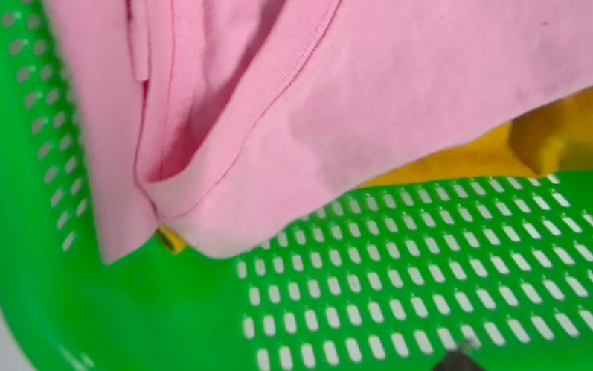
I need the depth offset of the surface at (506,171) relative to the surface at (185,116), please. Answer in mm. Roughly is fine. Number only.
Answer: 66
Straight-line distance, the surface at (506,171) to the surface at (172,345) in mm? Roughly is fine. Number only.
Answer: 150
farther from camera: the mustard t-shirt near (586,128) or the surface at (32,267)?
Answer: mustard t-shirt near (586,128)
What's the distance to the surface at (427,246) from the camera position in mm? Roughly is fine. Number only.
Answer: 209
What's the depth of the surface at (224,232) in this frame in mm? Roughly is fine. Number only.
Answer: 184
